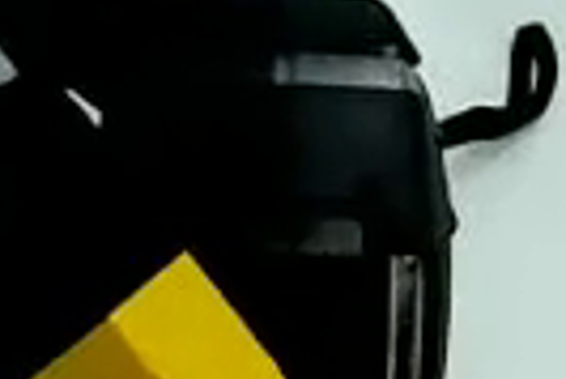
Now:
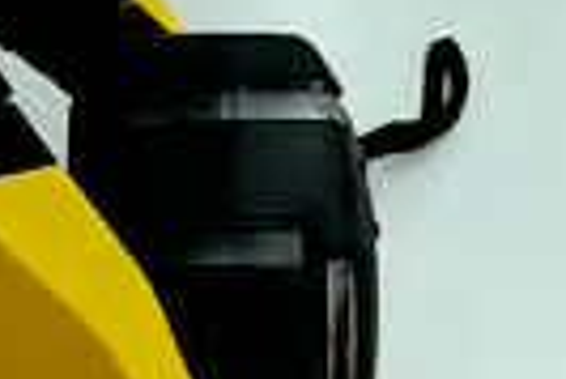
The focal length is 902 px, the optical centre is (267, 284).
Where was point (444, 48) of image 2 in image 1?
[532, 35]
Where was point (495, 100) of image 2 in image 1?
out of view
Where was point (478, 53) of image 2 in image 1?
out of view
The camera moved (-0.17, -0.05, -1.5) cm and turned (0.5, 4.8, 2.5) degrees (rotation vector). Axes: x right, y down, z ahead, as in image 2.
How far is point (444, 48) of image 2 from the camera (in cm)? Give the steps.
Same point in image 1: (532, 35)
Lens distortion: too large to triangulate
Estimated depth: about 32.3 cm
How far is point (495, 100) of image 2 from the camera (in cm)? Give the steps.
Same point in image 1: out of view, so can't triangulate
Estimated depth: about 31.8 cm
